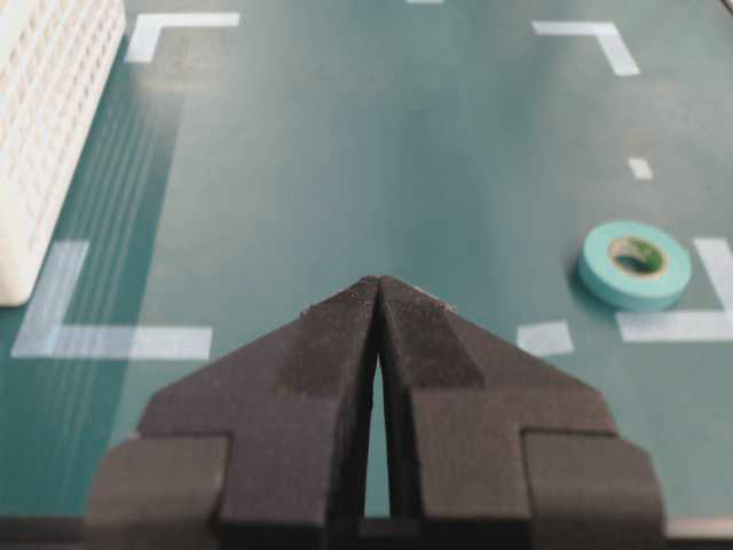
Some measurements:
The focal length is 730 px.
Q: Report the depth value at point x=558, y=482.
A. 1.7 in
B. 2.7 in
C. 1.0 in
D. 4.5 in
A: B. 2.7 in
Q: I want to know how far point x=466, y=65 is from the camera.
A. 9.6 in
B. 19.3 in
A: B. 19.3 in
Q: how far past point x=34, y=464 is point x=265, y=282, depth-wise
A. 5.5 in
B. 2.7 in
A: B. 2.7 in
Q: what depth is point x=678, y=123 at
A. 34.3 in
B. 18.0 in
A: B. 18.0 in
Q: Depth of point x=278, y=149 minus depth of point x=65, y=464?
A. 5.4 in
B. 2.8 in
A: A. 5.4 in
